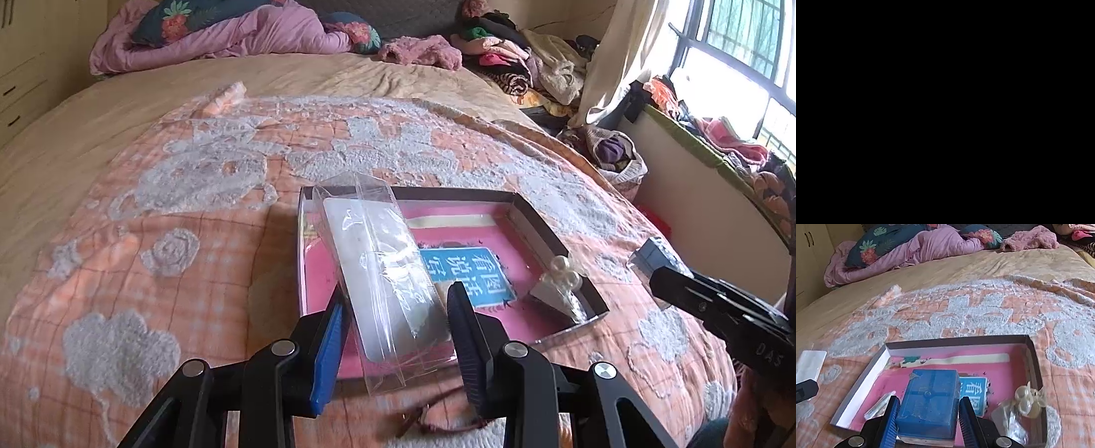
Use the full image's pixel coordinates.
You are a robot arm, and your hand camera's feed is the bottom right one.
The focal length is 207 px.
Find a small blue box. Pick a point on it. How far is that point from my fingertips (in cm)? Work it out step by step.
Where the fingertips would meet: at (931, 408), depth ~ 12.9 cm
Small blue box: at (931, 403), depth ~ 10.9 cm
Forward = object depth - fingertip depth = 10.9 - 12.9 = -2.0 cm
Right of the fingertips ~ 0.0 cm
Down from the fingertips ~ -0.9 cm
Straight-line distance = sqrt(forward**2 + right**2 + down**2) = sqrt((-2.0)**2 + 0.0**2 + (-0.9)**2) = 2.2 cm
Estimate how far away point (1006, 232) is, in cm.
158.3
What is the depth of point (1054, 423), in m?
0.228
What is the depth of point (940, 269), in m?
1.129
